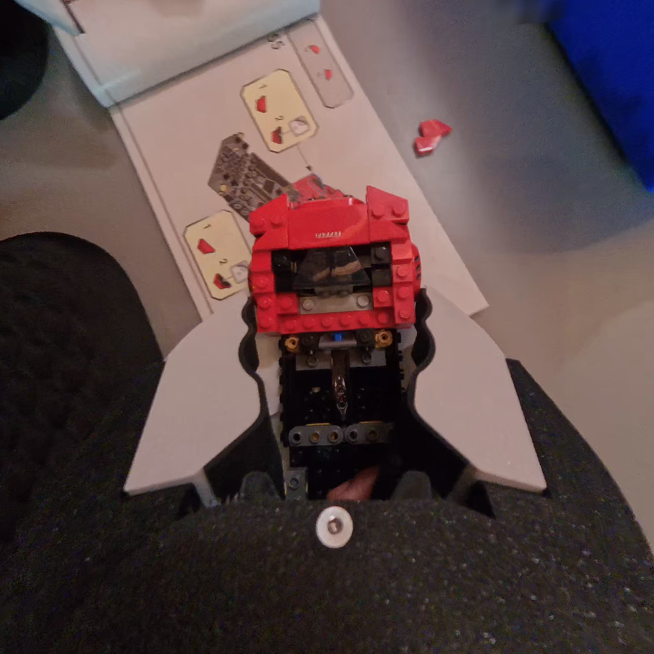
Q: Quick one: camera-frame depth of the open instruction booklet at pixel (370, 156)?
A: Approx. 15.6 cm
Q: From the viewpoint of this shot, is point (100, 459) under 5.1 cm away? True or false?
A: False
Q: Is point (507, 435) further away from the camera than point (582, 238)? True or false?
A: False
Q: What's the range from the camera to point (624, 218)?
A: Approx. 14.3 cm
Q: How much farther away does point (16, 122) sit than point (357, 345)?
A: Approx. 4.7 cm
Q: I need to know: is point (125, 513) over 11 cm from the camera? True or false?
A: False
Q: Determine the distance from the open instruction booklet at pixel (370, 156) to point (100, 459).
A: Approx. 16.3 cm
